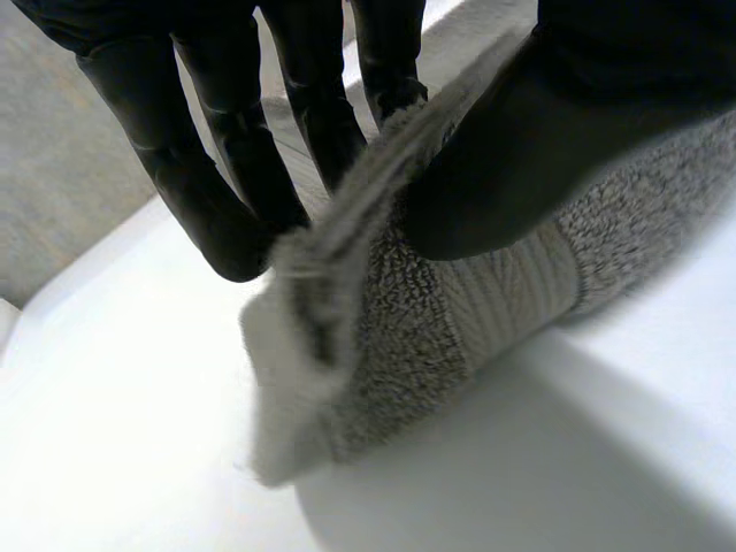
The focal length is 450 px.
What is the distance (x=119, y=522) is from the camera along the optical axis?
22.5 cm

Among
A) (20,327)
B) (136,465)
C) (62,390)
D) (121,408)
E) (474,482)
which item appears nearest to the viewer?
(474,482)

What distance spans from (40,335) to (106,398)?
23.3cm

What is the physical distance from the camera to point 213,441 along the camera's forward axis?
22.9cm

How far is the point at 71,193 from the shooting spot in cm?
59.3

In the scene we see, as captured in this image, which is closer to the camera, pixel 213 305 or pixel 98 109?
pixel 213 305

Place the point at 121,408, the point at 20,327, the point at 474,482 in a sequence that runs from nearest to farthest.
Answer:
the point at 474,482 → the point at 121,408 → the point at 20,327

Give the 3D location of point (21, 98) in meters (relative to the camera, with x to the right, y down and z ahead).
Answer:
(-0.415, -0.217, 0.534)

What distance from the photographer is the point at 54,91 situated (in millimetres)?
545

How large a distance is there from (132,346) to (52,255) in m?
0.372

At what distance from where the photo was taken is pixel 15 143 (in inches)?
21.55

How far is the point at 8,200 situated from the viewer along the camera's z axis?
22.27 inches

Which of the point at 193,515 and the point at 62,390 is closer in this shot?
the point at 193,515

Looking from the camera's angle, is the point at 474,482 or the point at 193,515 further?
the point at 193,515

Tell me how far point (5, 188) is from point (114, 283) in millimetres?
251

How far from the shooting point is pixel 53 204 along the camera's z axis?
588mm

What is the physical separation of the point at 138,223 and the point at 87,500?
0.407m

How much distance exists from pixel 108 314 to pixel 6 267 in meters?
0.304

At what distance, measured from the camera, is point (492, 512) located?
142 millimetres

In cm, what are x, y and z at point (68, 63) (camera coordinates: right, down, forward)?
(-36.3, -26.1, 54.0)

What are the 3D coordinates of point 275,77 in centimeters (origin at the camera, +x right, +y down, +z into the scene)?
(-13.4, -29.0, 64.3)

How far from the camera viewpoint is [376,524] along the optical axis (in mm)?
156

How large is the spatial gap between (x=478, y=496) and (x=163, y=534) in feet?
0.489
